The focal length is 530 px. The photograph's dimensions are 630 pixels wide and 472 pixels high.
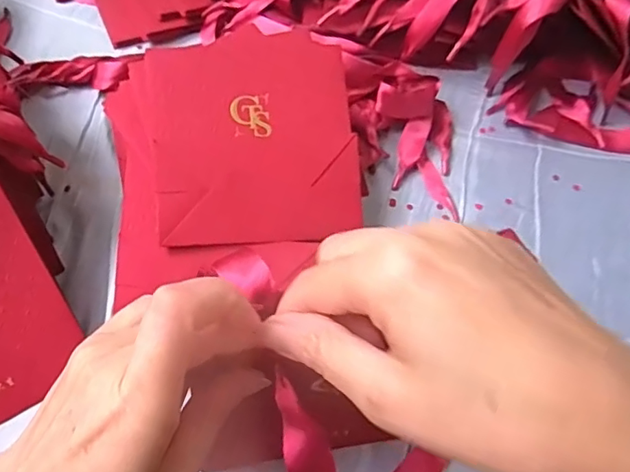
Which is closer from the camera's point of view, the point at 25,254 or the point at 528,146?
the point at 25,254

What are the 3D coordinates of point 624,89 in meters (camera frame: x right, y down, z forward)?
(0.244, -0.114, 0.510)

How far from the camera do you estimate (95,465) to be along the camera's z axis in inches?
6.19

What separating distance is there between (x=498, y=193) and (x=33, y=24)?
44.0 centimetres

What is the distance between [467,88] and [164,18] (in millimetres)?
274

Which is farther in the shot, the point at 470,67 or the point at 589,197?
the point at 470,67

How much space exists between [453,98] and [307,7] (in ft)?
0.490

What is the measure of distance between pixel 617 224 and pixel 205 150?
0.314 meters

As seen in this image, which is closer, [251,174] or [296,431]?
[296,431]

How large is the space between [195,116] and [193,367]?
23.2 centimetres

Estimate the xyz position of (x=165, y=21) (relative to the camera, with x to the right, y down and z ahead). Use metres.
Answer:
(-0.138, -0.190, 0.488)

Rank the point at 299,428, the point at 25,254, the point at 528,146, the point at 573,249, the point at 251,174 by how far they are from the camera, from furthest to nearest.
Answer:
the point at 528,146 → the point at 573,249 → the point at 251,174 → the point at 25,254 → the point at 299,428

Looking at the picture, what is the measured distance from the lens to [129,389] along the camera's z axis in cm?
15.6

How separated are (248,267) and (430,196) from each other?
0.798 ft

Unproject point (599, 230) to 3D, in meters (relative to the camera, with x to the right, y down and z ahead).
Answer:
(0.204, 0.000, 0.444)

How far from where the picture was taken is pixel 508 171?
0.465m

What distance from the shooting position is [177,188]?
0.339 meters

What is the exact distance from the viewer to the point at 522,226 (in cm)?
43.6

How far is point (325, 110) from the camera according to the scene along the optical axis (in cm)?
38.8

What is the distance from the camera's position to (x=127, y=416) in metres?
0.155

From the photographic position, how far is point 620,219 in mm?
454

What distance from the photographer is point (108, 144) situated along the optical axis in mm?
422

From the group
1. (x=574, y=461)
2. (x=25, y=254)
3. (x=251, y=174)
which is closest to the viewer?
(x=574, y=461)
